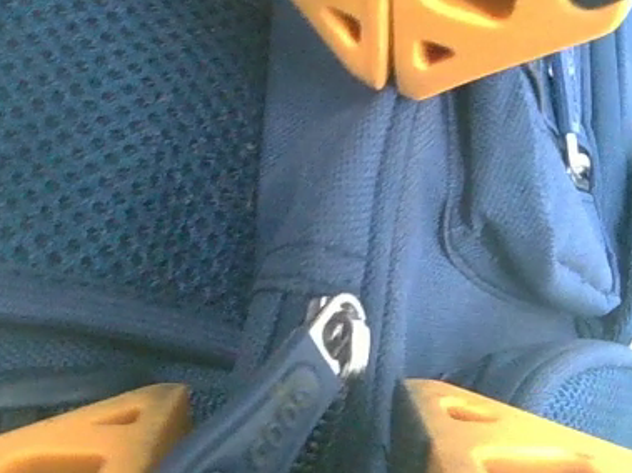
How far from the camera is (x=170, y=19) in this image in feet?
0.342

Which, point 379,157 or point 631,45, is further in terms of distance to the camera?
point 631,45

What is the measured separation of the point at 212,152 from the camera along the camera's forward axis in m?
0.106

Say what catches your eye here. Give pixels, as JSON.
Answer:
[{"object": "mesh pocket", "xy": [44, 130]}]

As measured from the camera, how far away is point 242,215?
0.108 meters

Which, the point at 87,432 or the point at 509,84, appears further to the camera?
the point at 509,84

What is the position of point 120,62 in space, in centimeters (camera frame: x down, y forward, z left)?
(-2.7, 9.8, 3.0)

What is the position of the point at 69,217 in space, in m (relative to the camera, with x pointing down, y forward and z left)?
(-0.003, 0.092, 0.035)

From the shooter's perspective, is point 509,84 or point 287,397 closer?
point 287,397

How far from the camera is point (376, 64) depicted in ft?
0.272

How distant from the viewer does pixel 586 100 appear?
0.658ft

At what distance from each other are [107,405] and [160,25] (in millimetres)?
59

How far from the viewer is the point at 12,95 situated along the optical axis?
8.9 cm

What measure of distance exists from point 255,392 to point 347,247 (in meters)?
0.026

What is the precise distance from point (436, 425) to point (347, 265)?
25 millimetres

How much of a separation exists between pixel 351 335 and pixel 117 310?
3.3 centimetres

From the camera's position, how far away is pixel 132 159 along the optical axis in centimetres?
9.7

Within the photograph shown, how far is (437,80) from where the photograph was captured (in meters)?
0.082
